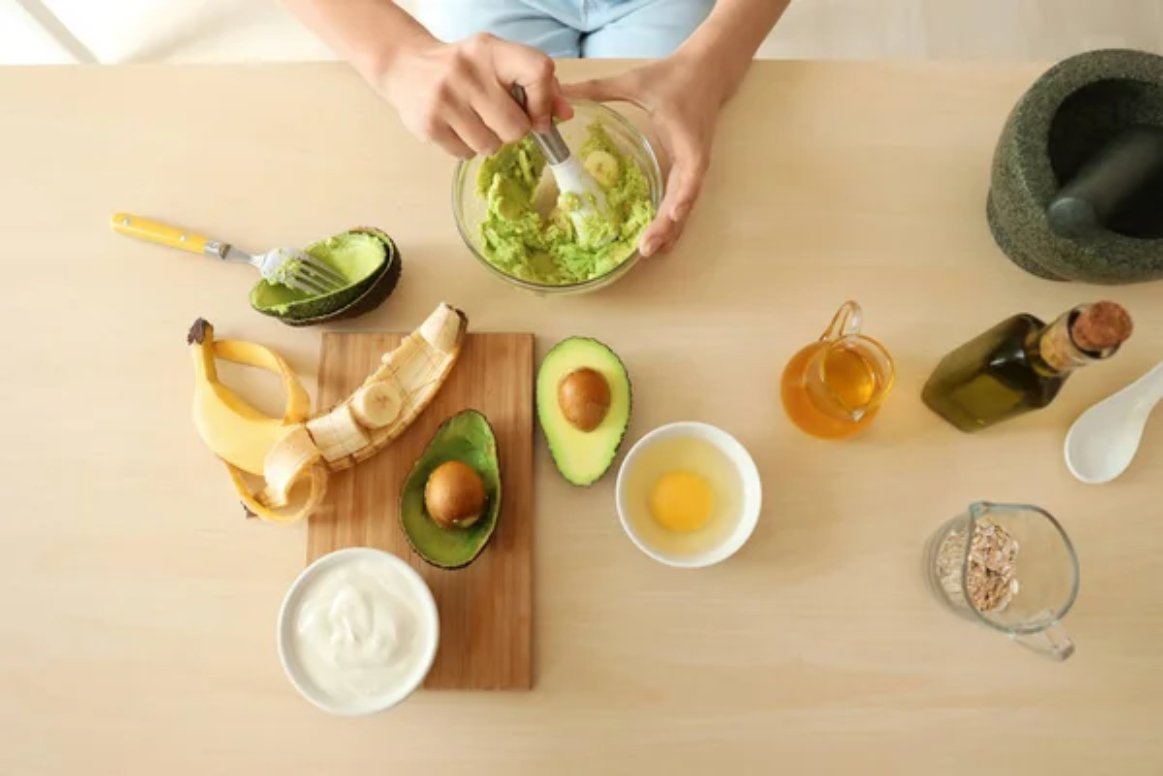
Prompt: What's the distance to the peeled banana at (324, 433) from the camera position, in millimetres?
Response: 827 millimetres.

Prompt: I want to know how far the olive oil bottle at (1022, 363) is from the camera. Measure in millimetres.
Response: 780 millimetres.

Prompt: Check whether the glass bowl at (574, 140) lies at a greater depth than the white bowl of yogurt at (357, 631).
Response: Yep.

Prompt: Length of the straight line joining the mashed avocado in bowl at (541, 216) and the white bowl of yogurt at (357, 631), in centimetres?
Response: 34.3 centimetres.

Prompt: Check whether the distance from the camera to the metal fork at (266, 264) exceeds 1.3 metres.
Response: Nope.

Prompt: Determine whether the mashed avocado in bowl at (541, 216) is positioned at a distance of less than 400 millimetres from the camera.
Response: Nope.

